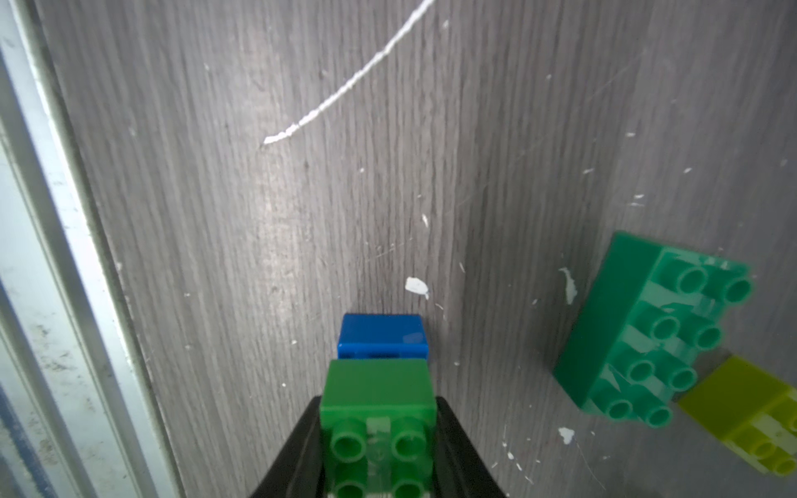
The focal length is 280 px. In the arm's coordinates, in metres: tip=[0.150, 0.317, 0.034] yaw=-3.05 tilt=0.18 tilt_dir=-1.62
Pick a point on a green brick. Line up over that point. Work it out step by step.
Green brick: pixel (662, 293)
Where the gripper would land: (386, 410)
Gap right in the image ~ 0.090 m
Gap up in the image ~ 0.038 m
Image right, in the arm's axes = (cos(yaw), sin(yaw)) = (cos(-3.05), sin(-3.05)) = (-0.996, -0.091)
Image up, in the arm's axes = (-sin(yaw), cos(yaw)) = (0.091, -0.996)
Move = gap right * image right + gap up * image up = 0.090 * (-0.996, -0.091) + 0.038 * (0.091, -0.996) = (-0.086, -0.046) m
Target = tip + move = (0.150, 0.317) + (-0.086, -0.046) = (0.064, 0.271) m
Length of the move = sqrt((-0.086)**2 + (-0.046)**2) = 0.098 m
Lined up before the move (within 0.02 m)? 0.098 >= 0.02, so no
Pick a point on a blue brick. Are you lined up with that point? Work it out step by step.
Blue brick: pixel (375, 336)
Where the gripper would land: (386, 410)
Gap right in the image ~ -0.004 m
Gap up in the image ~ 0.020 m
Image right, in the arm's axes = (cos(yaw), sin(yaw)) = (cos(-3.05), sin(-3.05)) = (-0.996, -0.091)
Image up, in the arm's axes = (-sin(yaw), cos(yaw)) = (0.091, -0.996)
Move = gap right * image right + gap up * image up = -0.004 * (-0.996, -0.091) + 0.020 * (0.091, -0.996) = (0.006, -0.020) m
Target = tip + move = (0.150, 0.317) + (0.006, -0.020) = (0.156, 0.297) m
Length of the move = sqrt(0.006**2 + (-0.020)**2) = 0.021 m
Lined up (within 0.02 m)? 0.021 >= 0.02, so no
